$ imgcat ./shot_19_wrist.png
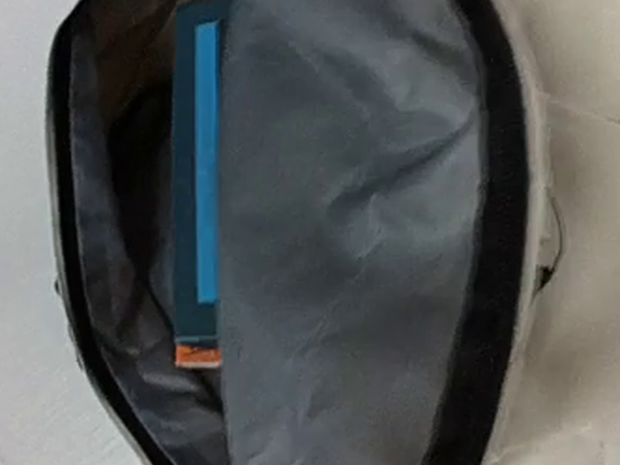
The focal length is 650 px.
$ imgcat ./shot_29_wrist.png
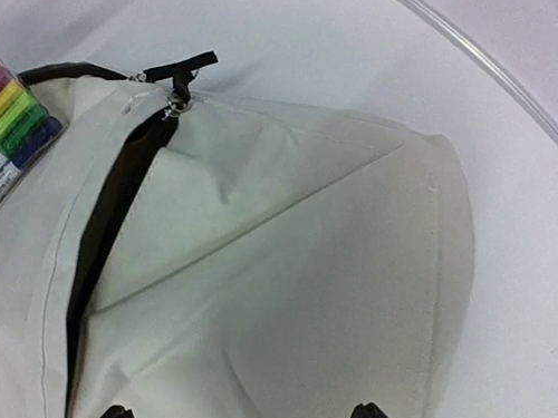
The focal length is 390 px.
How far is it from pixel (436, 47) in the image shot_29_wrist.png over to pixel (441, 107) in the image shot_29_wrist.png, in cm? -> I get 7.8 centimeters.
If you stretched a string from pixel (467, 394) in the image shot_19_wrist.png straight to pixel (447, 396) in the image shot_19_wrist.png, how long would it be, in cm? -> It comes to 0.5 centimeters.
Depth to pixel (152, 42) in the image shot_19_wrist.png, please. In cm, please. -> I'd estimate 34.3 centimeters.
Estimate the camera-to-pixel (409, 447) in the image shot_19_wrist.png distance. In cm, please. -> The depth is 14.8 centimeters.
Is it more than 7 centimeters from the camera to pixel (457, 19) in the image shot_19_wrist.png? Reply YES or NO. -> YES
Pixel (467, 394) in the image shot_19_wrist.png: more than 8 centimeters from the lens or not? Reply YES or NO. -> YES
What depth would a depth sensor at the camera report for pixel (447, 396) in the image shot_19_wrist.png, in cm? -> 14.2 centimeters.
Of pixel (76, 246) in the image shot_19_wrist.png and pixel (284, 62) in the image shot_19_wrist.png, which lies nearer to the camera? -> Pixel (284, 62) in the image shot_19_wrist.png is nearer the lens.
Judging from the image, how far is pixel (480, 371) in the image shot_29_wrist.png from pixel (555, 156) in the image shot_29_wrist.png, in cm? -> 25.2 centimeters
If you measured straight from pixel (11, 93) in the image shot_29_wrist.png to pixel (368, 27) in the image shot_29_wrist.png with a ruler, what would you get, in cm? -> My estimate is 33.3 centimeters.
